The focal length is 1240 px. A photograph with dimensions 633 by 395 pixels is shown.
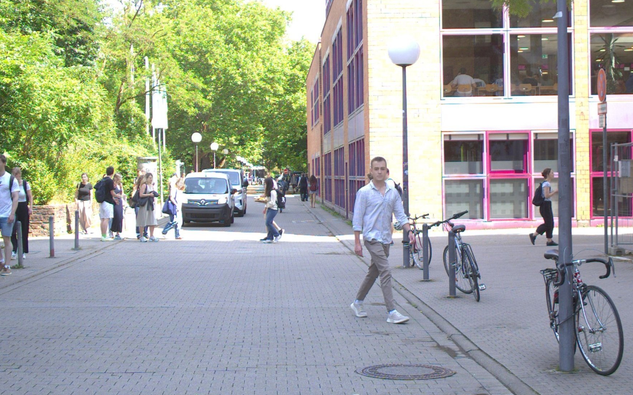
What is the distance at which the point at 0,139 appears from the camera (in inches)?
1320

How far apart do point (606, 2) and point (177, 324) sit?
3158cm

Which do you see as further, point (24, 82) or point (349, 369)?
point (24, 82)

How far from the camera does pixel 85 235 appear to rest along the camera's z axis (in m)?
33.7

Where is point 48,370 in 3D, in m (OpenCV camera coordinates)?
(-2.20, 1.42, 10.12)

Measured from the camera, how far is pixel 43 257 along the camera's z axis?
81.3ft

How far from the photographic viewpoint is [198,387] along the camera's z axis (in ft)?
30.4

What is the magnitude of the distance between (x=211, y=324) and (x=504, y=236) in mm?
19714

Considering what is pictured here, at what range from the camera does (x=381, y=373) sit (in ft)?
32.7

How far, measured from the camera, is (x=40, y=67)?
3442 cm

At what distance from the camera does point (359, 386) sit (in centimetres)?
935

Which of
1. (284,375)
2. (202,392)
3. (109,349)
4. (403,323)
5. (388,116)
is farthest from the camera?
(388,116)

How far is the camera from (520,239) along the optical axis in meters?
30.2

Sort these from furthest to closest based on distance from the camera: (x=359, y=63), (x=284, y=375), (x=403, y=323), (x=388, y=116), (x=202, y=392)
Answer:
(x=359, y=63), (x=388, y=116), (x=403, y=323), (x=284, y=375), (x=202, y=392)

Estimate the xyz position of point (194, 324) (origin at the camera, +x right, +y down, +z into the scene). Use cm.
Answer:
(-133, 139, 1351)

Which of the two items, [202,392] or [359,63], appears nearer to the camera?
[202,392]

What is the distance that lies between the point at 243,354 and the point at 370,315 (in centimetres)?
319

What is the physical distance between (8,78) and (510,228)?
14.1 metres

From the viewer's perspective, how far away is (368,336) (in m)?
12.7

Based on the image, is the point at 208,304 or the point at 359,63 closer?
the point at 208,304

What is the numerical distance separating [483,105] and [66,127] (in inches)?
451

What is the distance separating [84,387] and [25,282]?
9592mm

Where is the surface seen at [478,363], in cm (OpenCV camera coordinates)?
(144, 147, 1099)
